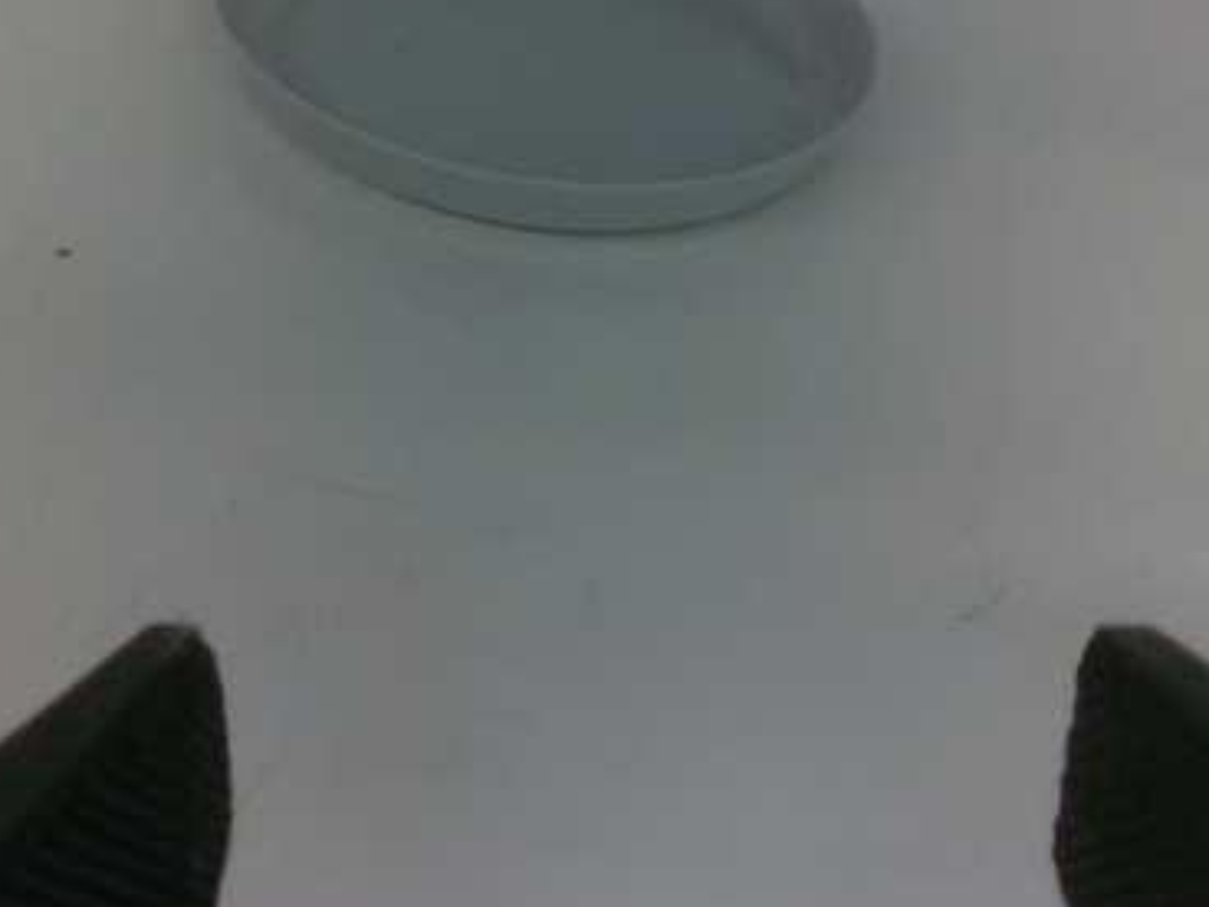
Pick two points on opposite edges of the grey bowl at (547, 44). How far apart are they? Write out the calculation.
True span ≈ 17.9 cm
Opposite edges: (223, 9), (869, 81)
Span in pixels = √((869 − 223)² + (81 − 9)²) = 650 px
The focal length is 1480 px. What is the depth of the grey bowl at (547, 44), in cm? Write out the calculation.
Depth = focal length × true span / span in pixels = 1480 × 17.9 / 650 = 40.8 cm
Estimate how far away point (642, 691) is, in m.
0.262
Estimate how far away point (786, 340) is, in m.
0.345
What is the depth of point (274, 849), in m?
0.229
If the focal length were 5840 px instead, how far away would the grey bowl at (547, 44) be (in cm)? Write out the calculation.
Depth = focal length × true span / span in pixels = 5840 × 17.9 / 650 = 160.8 cm
